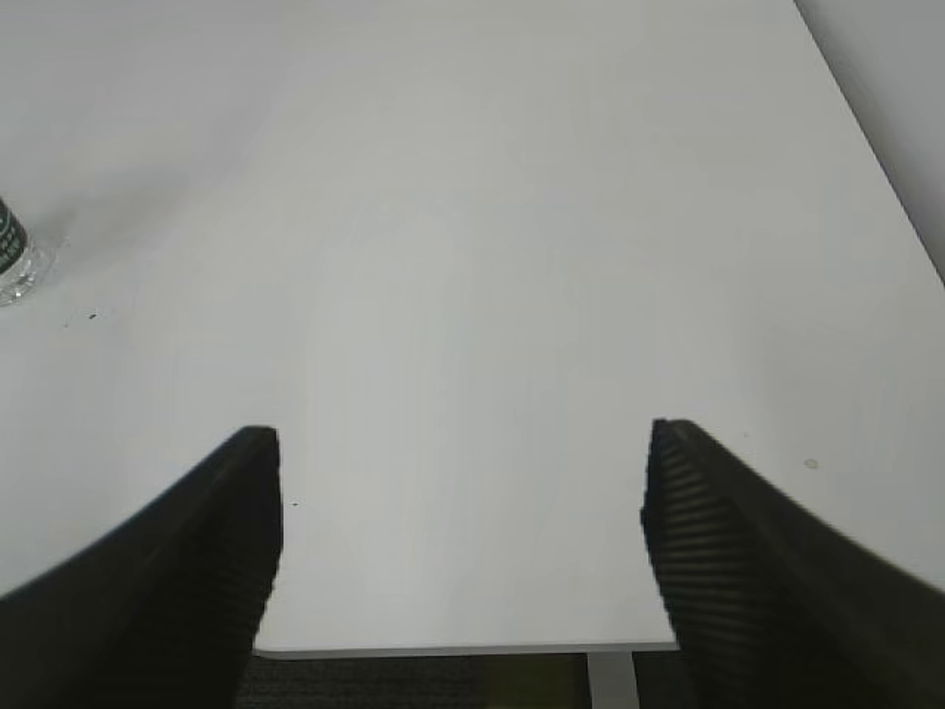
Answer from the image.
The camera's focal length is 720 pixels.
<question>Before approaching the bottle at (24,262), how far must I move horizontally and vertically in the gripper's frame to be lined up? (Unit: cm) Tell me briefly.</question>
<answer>Move 25.5 centimeters to the left and 6.9 centimeters down.</answer>
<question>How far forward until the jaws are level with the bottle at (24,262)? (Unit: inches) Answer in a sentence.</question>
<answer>The bottle at (24,262) lies ahead of the gripper tips, along the gripper axis, by 12.3 inches.</answer>
